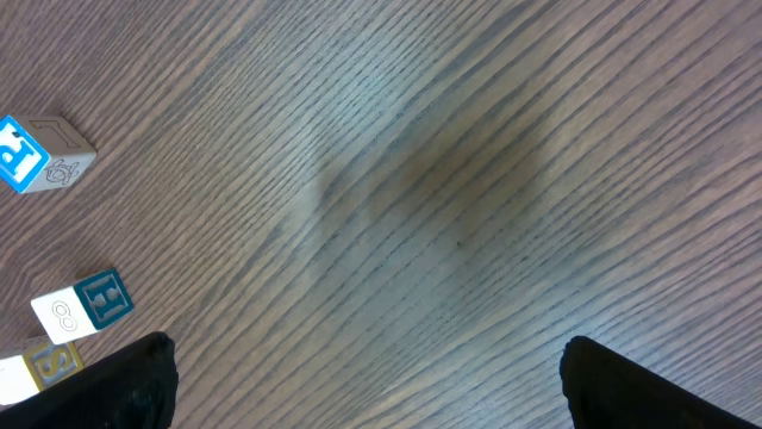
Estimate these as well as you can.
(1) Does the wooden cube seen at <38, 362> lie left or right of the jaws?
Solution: left
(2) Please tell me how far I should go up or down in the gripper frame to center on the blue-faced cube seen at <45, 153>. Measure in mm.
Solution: 16 millimetres up
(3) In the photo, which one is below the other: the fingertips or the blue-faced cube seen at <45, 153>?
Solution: the fingertips
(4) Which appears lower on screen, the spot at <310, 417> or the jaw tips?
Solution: the spot at <310, 417>
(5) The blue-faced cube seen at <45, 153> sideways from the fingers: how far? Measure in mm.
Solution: 177 millimetres left
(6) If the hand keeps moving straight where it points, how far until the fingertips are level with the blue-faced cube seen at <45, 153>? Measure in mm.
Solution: 125 millimetres
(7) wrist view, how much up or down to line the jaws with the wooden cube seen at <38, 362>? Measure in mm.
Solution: 113 millimetres down
